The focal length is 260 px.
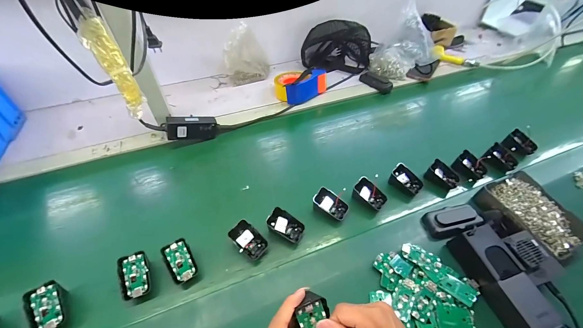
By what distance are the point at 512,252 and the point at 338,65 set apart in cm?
74.9

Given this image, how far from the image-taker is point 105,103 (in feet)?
2.43

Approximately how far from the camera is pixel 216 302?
16.07 inches

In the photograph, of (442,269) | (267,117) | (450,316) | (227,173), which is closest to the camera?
(450,316)

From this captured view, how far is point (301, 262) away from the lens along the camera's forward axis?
0.45m

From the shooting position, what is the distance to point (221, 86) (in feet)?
2.80

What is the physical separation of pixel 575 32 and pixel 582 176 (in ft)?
4.27

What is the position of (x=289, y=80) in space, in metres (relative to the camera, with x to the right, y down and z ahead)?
(-0.005, -0.256, 0.782)

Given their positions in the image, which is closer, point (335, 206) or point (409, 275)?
point (409, 275)

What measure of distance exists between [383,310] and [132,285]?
1.249 ft

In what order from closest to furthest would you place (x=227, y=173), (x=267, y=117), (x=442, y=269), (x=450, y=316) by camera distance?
1. (x=450, y=316)
2. (x=442, y=269)
3. (x=227, y=173)
4. (x=267, y=117)

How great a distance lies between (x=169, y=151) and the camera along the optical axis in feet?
2.10

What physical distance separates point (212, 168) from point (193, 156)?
0.231 feet

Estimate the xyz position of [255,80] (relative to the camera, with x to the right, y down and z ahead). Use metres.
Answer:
(-0.120, -0.280, 0.855)

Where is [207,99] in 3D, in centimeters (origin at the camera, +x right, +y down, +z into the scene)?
(-25.9, -19.8, 78.8)

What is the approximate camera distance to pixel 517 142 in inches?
25.53

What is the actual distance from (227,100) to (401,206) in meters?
0.57

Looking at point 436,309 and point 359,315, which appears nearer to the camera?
point 359,315

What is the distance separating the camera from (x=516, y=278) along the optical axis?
39.6 cm

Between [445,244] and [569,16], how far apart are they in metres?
1.22

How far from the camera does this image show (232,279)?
17.39 inches

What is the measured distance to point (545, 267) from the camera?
0.42 meters

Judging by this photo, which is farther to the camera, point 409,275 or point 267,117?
point 267,117
